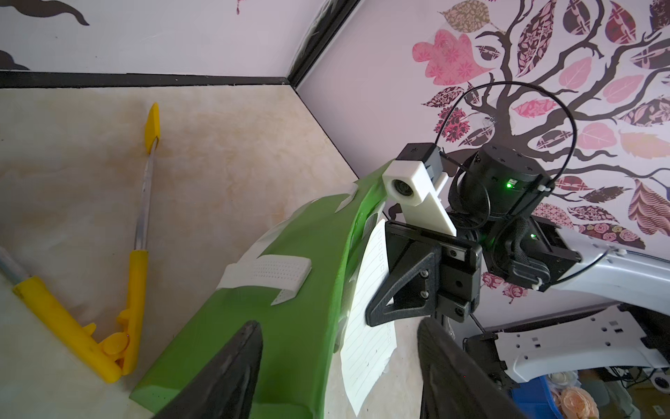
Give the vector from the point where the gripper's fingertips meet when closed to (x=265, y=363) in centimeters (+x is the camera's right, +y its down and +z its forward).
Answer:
(-3.3, 1.9, 1.3)

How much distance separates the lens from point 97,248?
0.24 metres

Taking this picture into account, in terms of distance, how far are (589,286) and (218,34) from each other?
681 mm

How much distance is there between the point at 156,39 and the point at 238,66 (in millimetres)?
194

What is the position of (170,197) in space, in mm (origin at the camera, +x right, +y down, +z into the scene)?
(-224, -6, 314)

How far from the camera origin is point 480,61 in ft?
1.90

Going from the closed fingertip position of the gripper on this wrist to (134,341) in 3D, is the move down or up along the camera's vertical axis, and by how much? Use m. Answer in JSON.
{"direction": "down", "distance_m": 0.066}

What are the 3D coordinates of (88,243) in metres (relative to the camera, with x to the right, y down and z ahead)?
(-0.253, 0.039, 0.237)

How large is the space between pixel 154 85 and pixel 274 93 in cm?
28.5

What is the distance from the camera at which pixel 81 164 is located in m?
0.26

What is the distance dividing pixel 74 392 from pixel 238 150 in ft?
1.12

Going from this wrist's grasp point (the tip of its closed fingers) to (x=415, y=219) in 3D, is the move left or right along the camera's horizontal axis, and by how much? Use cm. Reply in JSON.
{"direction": "right", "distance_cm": 7.8}

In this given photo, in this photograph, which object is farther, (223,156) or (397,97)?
(397,97)

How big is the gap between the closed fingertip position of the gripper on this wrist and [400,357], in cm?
46.8

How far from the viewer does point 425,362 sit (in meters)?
0.09

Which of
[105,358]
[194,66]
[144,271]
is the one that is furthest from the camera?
[194,66]

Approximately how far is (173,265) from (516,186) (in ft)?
1.28

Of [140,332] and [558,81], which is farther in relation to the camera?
[558,81]

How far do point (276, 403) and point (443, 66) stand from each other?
2.382 ft

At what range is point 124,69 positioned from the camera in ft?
1.22

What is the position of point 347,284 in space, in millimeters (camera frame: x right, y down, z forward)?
(8, 55, 169)

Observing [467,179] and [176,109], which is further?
[176,109]

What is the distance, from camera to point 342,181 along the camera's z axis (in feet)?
2.12

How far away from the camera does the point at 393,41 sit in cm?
64.0

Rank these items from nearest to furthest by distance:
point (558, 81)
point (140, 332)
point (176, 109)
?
point (140, 332), point (176, 109), point (558, 81)

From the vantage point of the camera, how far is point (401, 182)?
8.12 inches

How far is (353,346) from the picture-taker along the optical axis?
0.595 ft
